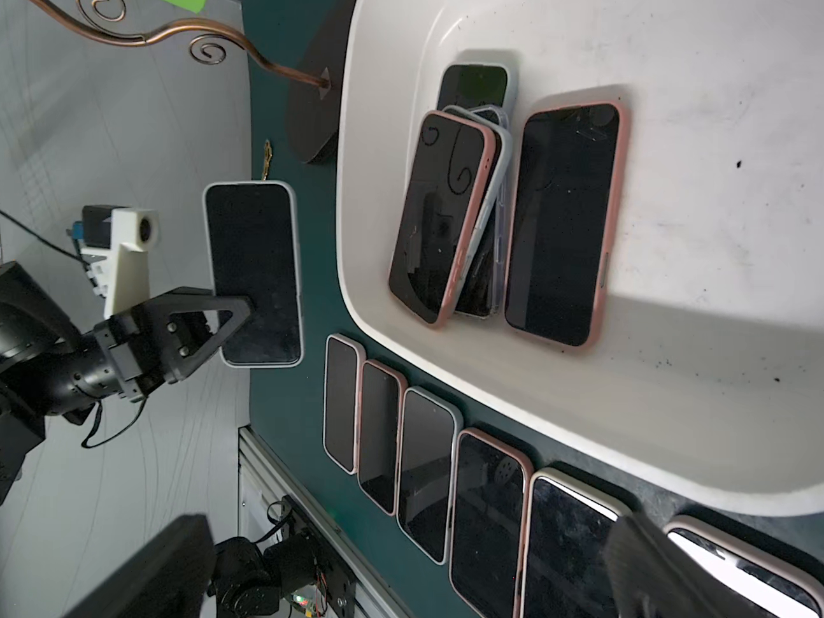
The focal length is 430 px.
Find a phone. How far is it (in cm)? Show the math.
Pixel: (254, 273)
Edge pixels: (212, 278), (299, 271)
Span in pixels = sqrt((299 - 212)**2 + (278 - 271)**2) = 87 px
Real span ~ 7.0 cm
Distance from the camera = focal length * real span / span in pixels = 430 * 7.0 / 87 = 34.6 cm
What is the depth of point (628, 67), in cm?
27.0
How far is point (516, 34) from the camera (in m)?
0.327
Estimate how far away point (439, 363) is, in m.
0.299
